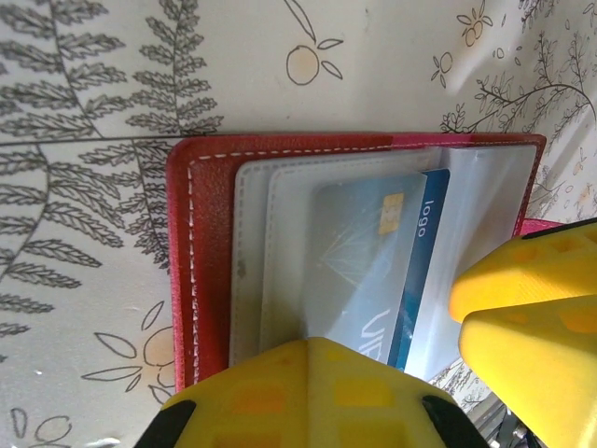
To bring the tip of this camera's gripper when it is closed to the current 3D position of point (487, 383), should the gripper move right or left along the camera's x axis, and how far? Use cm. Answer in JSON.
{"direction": "right", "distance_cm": 5.1}

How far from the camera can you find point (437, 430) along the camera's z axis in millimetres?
54

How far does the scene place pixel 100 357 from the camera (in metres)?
0.070

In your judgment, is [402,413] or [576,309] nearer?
[402,413]

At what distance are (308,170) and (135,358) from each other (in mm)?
54

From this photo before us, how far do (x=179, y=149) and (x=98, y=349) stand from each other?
0.042 m

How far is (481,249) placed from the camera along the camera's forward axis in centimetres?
14.7

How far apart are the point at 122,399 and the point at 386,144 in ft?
0.281

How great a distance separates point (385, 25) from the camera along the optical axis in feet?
0.284

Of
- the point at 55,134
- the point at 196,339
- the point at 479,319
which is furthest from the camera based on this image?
the point at 479,319

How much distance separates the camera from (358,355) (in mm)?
80

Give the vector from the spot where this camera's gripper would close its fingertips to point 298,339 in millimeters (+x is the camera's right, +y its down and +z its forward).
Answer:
(-3, -5, 0)

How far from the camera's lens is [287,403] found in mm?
62

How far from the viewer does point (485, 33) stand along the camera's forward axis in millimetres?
112

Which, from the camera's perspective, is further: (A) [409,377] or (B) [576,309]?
(B) [576,309]

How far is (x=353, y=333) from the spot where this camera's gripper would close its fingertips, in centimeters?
2.0

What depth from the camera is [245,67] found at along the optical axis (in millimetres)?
69

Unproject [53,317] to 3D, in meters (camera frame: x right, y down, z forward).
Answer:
(-0.043, 0.016, 0.063)

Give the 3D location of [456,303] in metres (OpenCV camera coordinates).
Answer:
(0.055, 0.028, 0.129)

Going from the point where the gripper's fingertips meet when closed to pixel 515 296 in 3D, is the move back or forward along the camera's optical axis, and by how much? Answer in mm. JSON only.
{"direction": "forward", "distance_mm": 27}

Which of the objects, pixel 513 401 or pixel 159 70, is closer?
pixel 159 70

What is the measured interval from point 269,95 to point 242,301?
44 mm

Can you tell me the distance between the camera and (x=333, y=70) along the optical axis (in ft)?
0.268

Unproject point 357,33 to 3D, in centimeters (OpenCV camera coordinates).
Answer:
(1.3, -4.4, 8.2)

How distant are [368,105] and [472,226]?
0.238ft

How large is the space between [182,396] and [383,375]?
3.8 cm

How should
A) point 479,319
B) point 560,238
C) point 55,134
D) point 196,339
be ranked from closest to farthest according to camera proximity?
point 55,134 < point 196,339 < point 479,319 < point 560,238
